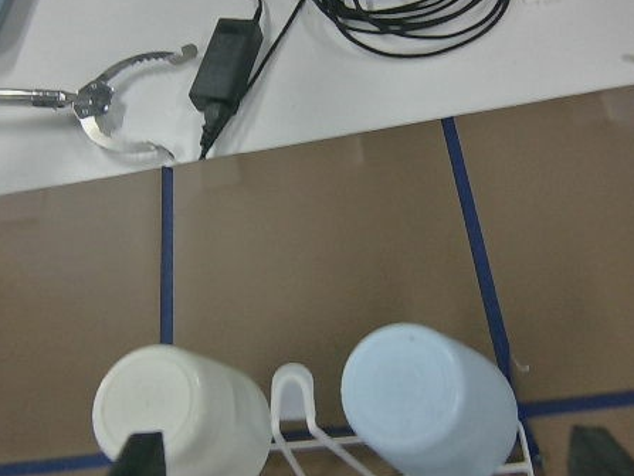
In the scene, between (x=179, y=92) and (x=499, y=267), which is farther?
(x=179, y=92)

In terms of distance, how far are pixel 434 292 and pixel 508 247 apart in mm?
62

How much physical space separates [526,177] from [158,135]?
1.223ft

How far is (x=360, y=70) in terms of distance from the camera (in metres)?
0.66

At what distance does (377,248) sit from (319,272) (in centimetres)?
4.7

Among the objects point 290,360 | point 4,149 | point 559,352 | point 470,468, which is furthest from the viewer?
point 4,149

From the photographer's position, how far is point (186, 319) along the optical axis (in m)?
0.50

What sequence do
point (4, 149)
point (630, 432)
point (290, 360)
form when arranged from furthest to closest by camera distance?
point (4, 149)
point (290, 360)
point (630, 432)

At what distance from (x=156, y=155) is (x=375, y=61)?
9.43 inches

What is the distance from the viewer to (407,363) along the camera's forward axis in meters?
0.30

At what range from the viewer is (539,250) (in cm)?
46.7

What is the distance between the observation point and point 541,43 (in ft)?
2.08

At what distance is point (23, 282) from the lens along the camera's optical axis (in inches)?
21.19

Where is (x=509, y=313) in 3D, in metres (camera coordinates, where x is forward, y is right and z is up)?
(0.452, 0.131, -0.051)

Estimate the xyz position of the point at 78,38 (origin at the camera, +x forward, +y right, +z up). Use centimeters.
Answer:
(75.9, -27.8, 23.3)

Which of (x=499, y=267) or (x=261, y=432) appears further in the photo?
(x=499, y=267)

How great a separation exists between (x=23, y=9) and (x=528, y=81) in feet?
2.00

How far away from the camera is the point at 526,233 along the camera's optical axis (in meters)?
0.47

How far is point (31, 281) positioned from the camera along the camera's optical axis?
1.762ft

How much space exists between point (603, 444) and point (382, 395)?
16.3 cm

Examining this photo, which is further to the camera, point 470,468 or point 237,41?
point 237,41

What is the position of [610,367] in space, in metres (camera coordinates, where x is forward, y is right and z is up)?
(0.425, 0.187, -0.083)

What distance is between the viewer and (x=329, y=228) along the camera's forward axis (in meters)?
0.51
